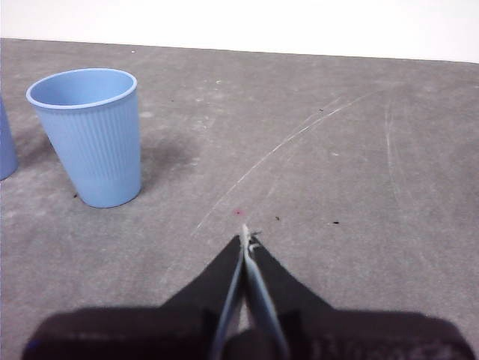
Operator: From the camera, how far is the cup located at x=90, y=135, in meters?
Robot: It's about 0.262 meters away.
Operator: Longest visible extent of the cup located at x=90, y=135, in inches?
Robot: It's 4.7 inches long.
